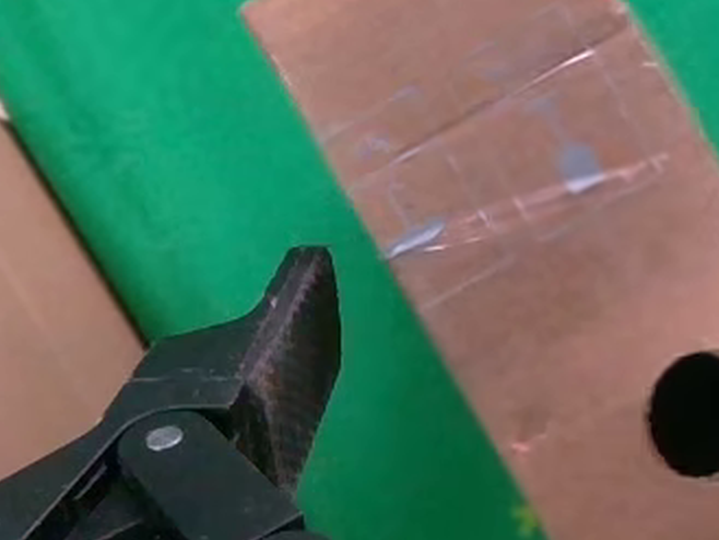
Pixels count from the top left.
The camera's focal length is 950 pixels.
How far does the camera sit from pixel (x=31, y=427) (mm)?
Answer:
281 mm
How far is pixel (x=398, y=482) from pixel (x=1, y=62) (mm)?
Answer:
218 mm
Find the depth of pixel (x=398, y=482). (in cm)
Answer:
38.0 cm
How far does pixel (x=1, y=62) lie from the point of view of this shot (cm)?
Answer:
39.1 cm
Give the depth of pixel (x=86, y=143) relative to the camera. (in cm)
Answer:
38.8 cm
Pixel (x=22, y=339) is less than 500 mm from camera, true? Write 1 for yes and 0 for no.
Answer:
1
